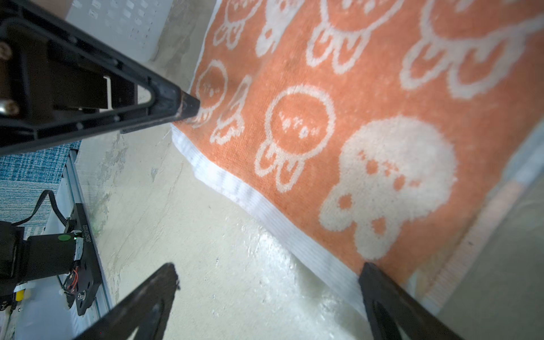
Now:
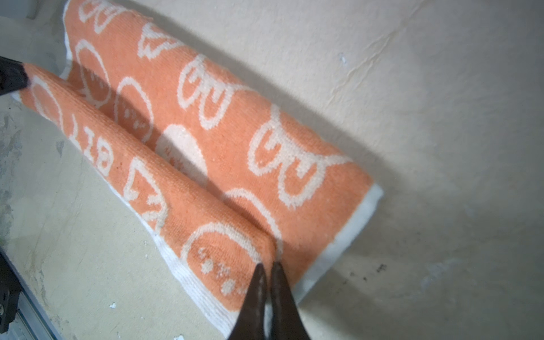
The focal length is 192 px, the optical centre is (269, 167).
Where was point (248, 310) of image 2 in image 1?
on the gripper
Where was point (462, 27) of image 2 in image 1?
out of view
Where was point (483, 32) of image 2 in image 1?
out of view
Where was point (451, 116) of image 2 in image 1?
out of view
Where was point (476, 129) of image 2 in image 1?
out of view
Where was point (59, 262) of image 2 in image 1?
[135, 274]
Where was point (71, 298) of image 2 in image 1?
hidden
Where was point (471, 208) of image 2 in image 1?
out of view
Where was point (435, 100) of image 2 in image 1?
out of view
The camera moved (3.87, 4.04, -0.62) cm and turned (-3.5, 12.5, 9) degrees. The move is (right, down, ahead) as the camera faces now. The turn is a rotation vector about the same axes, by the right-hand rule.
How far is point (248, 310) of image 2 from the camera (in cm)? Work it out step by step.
In image 1: it moves with the camera, so can't triangulate
Depth by eye ≈ 6.6 cm
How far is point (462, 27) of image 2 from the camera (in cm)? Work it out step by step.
In image 1: out of view, so can't triangulate
Depth by eye ≈ 8.2 cm
